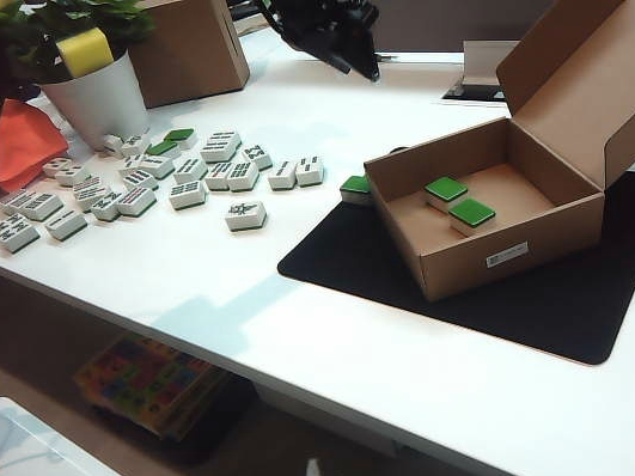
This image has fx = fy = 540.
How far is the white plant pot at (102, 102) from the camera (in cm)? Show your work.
Physical span: about 12.9 cm
Opposite edges: (67, 118), (140, 91)
Span in the image = sqrt((140 - 67)^2 + (118 - 91)^2) = 78 px
Depth = focal length * physical span / span in the image = 540 * 12.9 / 78 = 89.3 cm
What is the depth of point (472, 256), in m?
0.505
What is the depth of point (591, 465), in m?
0.383
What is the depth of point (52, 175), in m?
0.919
